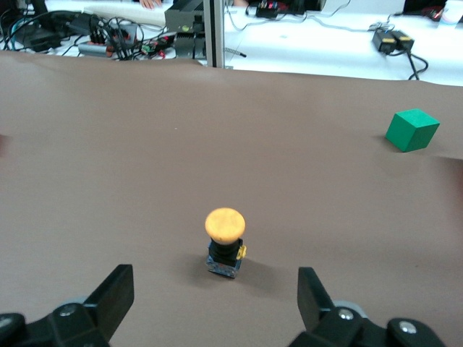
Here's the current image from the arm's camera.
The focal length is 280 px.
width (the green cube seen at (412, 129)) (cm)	6.9
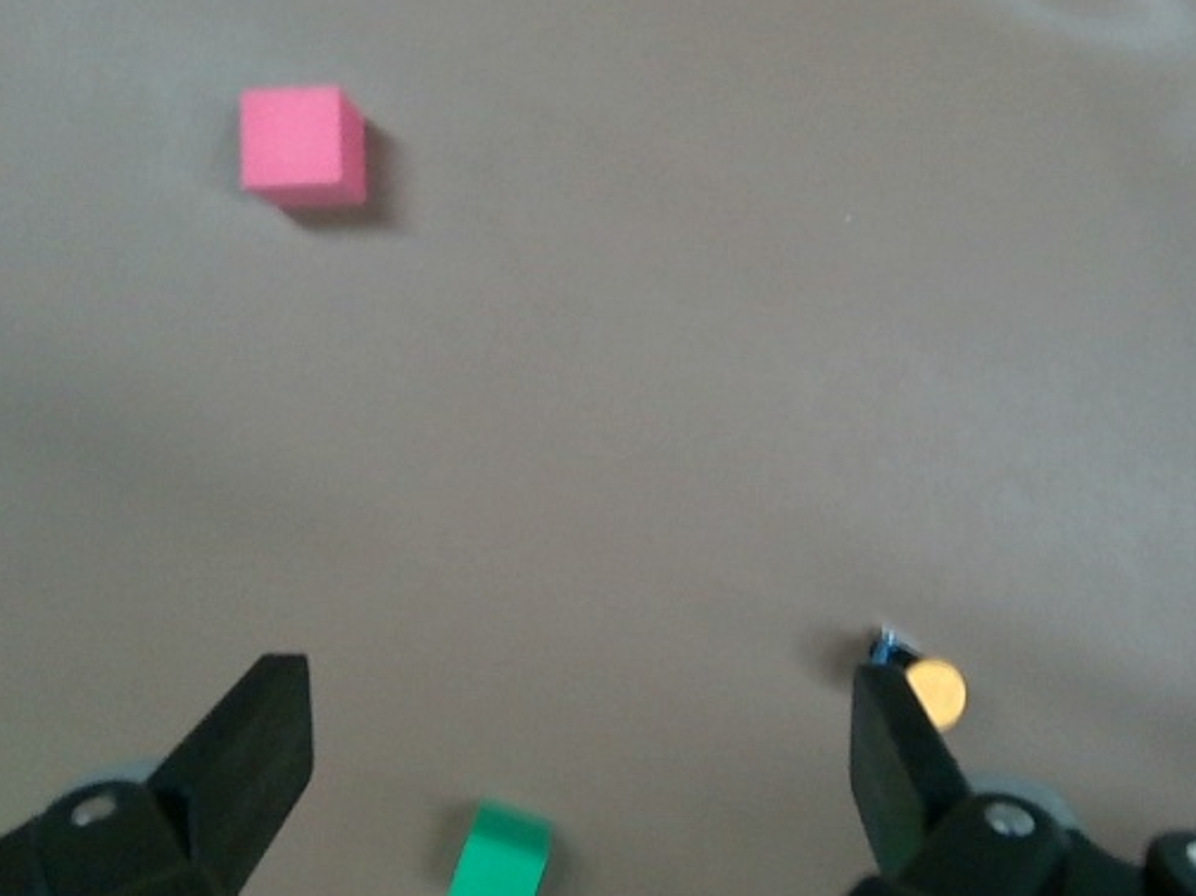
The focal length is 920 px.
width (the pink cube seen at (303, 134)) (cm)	7.0
